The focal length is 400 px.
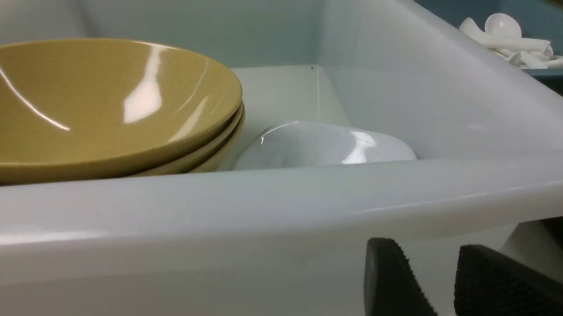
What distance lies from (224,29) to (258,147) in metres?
0.328

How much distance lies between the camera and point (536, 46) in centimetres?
42.7

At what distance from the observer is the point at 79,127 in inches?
13.10

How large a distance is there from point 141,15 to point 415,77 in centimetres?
38.2

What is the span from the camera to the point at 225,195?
0.415ft

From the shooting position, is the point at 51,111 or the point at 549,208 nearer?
the point at 549,208

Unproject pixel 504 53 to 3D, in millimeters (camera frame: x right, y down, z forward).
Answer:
(248, -124, 448)

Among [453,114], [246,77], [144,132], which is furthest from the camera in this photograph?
[246,77]

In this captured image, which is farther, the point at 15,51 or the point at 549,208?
the point at 15,51

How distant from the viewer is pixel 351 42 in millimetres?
451

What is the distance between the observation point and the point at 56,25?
0.462 meters

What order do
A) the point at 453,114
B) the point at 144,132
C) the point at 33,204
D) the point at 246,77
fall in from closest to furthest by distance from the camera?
the point at 33,204, the point at 453,114, the point at 144,132, the point at 246,77

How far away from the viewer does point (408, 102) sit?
305 mm

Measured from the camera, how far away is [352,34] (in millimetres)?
443

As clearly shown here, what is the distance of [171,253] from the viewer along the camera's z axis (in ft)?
0.382

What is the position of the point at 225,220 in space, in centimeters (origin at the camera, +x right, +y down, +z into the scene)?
(-1.7, 1.7, 11.8)

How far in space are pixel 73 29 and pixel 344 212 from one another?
0.498 m

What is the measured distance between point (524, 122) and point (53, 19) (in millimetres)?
485

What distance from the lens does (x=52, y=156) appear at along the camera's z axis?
0.305 meters

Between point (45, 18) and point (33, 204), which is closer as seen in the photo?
point (33, 204)

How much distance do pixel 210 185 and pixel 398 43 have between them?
0.816 feet

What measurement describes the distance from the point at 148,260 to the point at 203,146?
0.434 feet

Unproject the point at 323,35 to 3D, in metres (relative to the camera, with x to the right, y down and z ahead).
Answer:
(0.056, -0.182, 0.566)
